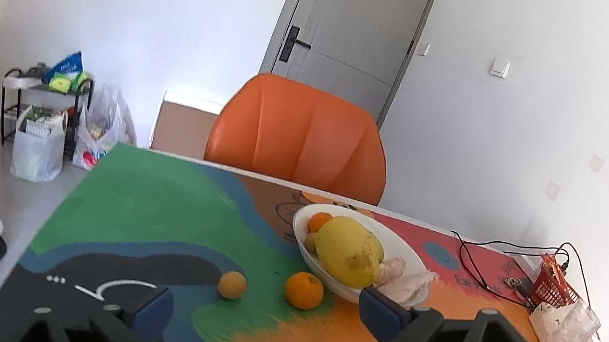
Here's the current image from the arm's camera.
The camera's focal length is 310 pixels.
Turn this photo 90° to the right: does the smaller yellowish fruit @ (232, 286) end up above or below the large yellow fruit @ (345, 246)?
Above
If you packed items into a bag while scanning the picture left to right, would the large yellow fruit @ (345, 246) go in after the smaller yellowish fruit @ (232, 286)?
Yes
